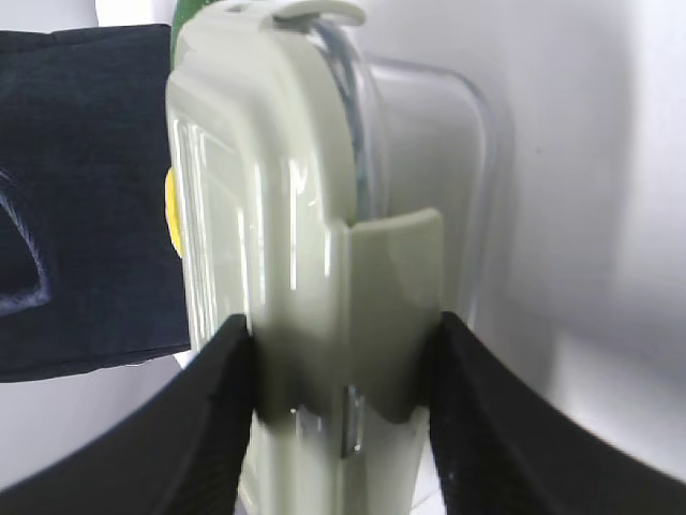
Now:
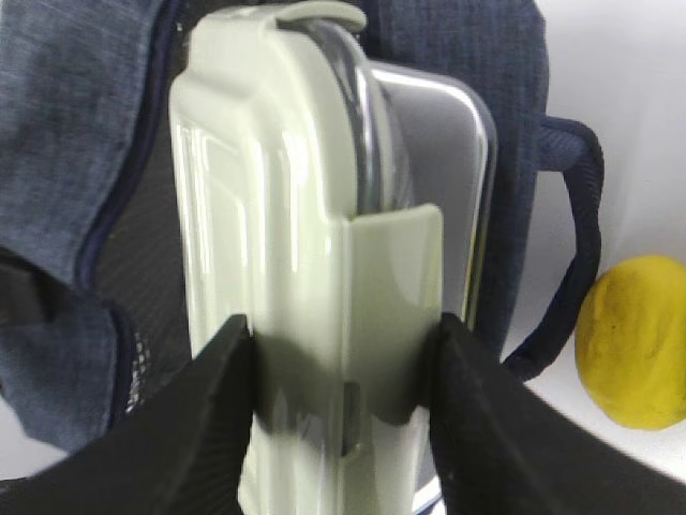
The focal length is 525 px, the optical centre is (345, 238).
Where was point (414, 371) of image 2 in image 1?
on the gripper
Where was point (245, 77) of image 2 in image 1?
moved
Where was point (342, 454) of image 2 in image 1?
moved
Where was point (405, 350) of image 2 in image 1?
moved
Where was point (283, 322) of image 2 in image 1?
moved
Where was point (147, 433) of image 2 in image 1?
on the gripper
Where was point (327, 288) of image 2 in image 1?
moved
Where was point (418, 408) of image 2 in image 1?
moved
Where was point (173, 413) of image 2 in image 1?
on the gripper
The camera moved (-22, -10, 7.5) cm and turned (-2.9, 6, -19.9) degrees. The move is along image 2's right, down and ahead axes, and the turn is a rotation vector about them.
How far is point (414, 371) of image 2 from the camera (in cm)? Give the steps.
Match in image 1: it moves with the camera, so can't triangulate
Estimated depth ≈ 10.3 cm
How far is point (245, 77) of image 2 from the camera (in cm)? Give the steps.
Match in image 1: it moved, so can't triangulate
Estimated depth ≈ 10.7 cm
